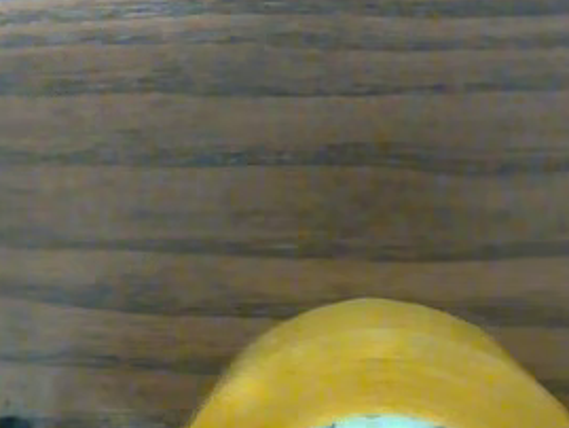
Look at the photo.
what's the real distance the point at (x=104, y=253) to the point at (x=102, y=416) 2.4 cm or so.
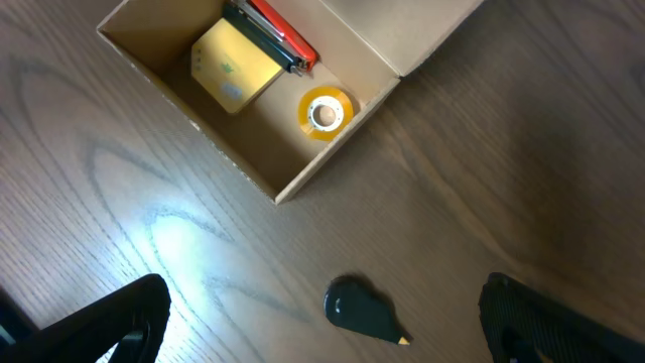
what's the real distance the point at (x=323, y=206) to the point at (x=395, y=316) 13.5 cm or so.
